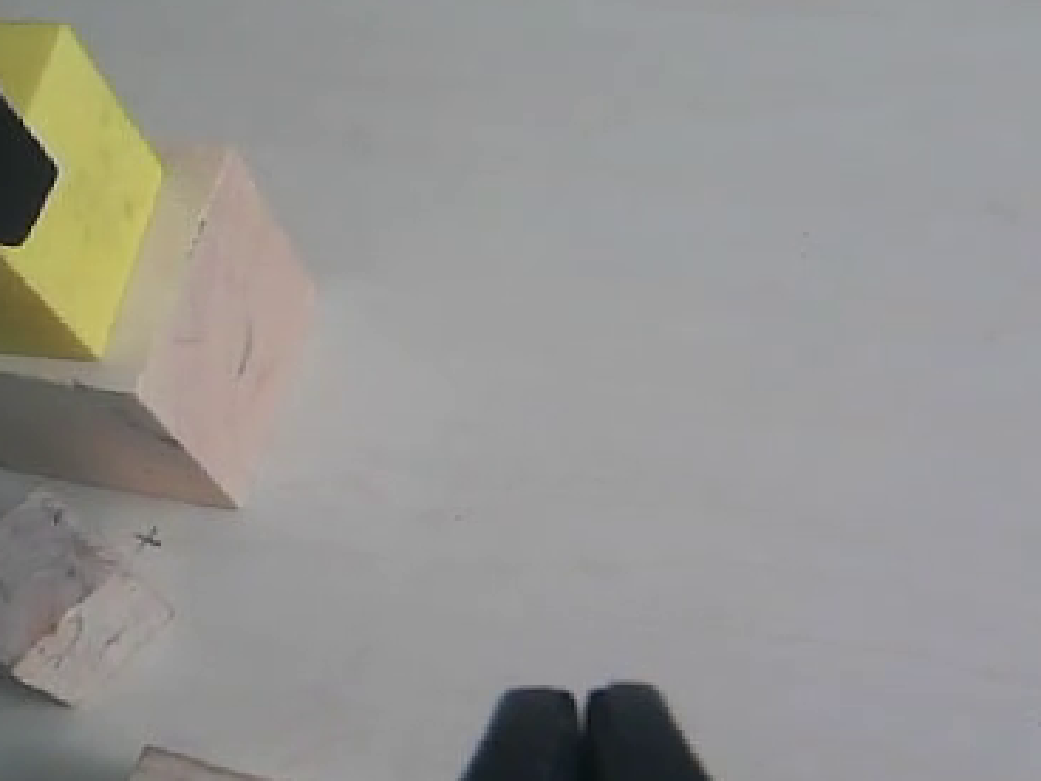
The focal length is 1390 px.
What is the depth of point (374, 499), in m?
0.424
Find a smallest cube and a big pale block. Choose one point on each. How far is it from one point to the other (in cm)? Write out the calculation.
Smallest cube: at (49, 598), depth ≈ 37.9 cm
Big pale block: at (168, 417), depth ≈ 37.6 cm
Difference in the image plane ≈ 5.9 cm
Depth difference = 37.9 - 37.6 = 0.3 cm
Straight-line distance = sqrt(difference in the image plane^2 + depth difference^2) = sqrt(5.9^2 + 0.3^2) = 5.9 cm
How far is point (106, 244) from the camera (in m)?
0.357
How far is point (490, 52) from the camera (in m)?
0.493
